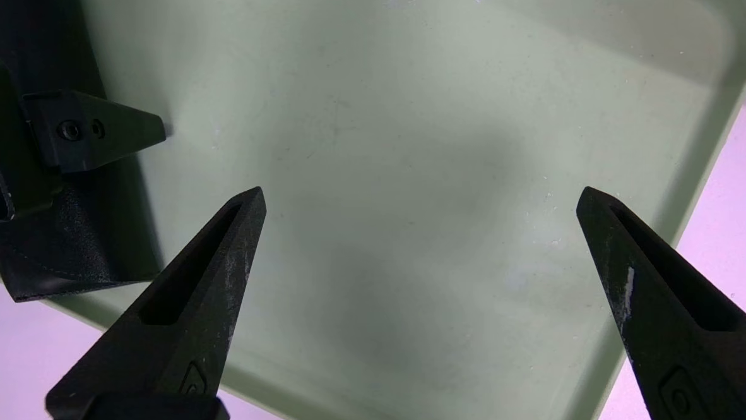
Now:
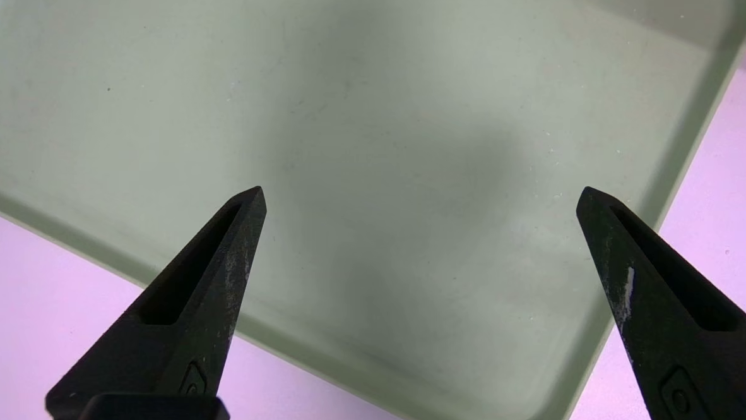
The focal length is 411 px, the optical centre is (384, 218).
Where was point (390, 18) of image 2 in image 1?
[378, 59]
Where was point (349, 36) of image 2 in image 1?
[336, 79]
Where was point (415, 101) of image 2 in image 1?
[406, 146]
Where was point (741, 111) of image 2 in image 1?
[745, 150]
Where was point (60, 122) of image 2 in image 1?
hidden
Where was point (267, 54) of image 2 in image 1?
[251, 99]
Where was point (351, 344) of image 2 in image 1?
[347, 397]
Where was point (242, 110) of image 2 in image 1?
[228, 158]
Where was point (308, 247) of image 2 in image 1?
[300, 298]
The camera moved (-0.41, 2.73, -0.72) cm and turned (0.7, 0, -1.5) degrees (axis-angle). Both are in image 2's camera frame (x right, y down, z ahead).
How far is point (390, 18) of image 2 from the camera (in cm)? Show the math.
Match in image 1: (378, 59)
Lens distortion: small
Without the rotation = (378, 59) rotated by (-0.7, 0, 1.5) degrees = (382, 65)
Disparity in y = 65 − 18 = 47 px
Pixels from centre = 65 − 218 = -153 px
Depth = (focal length × move down − pixels from centre × move ahead) ÷ disparity = (411 × 2.73 − (-153) × (-0.72)) ÷ 47 = (1122.03 − 110.16) ÷ 47 = 1011.87 ÷ 47 = 21.5 cm
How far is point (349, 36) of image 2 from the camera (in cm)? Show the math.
Match in image 1: (336, 79)
Lens distortion: small
Without the rotation = (336, 79) rotated by (-0.7, 0, 1.5) degrees = (340, 83)
Disparity in y = 83 − 36 = 47 px
Pixels from centre = 83 − 218 = -135 px
Depth = (focal length × move down − pixels from centre × move ahead) ÷ disparity = (411 × 2.73 − (-135) × (-0.72)) ÷ 47 = (1122.03 − 97.2) ÷ 47 = 1024.83 ÷ 47 = 21.8 cm
